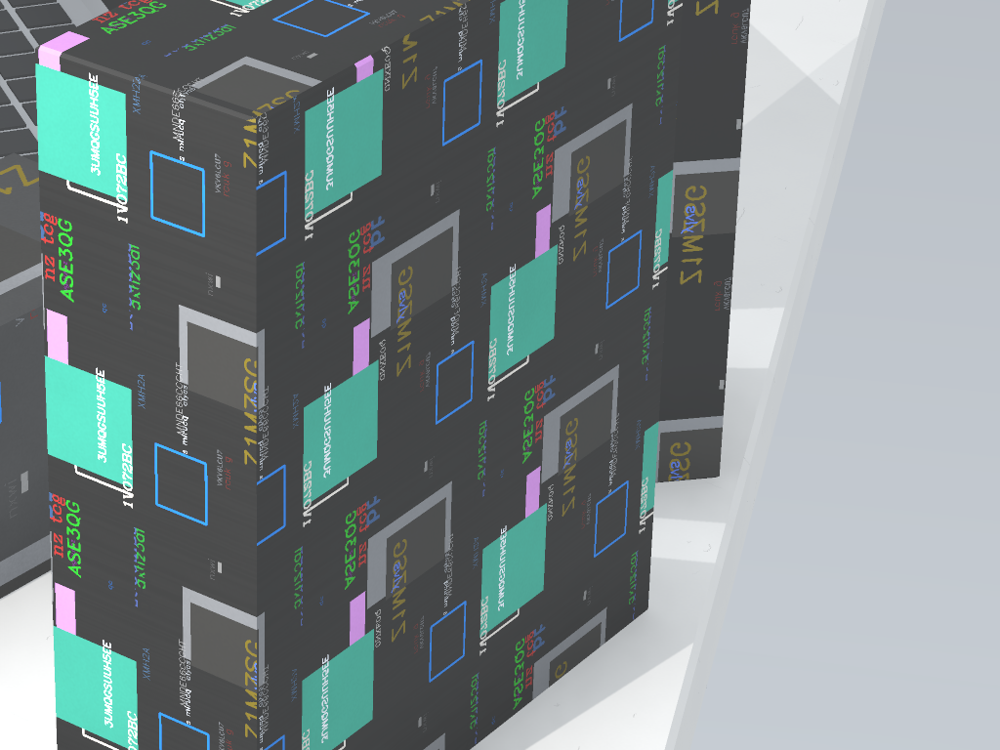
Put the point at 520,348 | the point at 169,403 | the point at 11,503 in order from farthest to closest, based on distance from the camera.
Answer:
the point at 11,503 > the point at 520,348 > the point at 169,403

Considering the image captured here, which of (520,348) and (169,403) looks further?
(520,348)

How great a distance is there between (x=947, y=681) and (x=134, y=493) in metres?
1.806

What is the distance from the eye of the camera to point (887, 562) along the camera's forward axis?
2789 millimetres

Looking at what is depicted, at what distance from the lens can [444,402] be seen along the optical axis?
93.7 centimetres

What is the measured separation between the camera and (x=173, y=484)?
894 mm

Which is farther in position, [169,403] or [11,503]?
[11,503]

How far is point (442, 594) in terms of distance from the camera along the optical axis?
37.97 inches

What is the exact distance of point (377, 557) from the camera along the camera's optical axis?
93.2 cm

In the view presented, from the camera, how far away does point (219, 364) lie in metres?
0.869

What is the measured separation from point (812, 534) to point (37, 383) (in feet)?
5.961

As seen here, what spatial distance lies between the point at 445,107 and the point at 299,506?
9.8 cm

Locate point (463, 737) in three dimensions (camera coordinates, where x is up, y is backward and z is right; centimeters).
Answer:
(-9.3, -99.6, -0.9)

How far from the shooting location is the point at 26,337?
1.030 metres

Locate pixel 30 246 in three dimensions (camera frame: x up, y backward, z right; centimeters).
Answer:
(3.5, -105.8, -12.7)

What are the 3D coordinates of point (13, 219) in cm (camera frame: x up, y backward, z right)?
(4.3, -107.2, -13.4)

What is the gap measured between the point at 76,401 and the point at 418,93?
0.353 ft

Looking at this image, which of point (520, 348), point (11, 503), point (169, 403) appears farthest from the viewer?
point (11, 503)

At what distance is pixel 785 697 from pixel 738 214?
4.562 feet

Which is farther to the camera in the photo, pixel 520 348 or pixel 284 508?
pixel 520 348

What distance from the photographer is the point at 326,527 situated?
2.981 ft

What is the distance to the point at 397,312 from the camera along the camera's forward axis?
906mm

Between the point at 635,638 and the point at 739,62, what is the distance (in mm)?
159
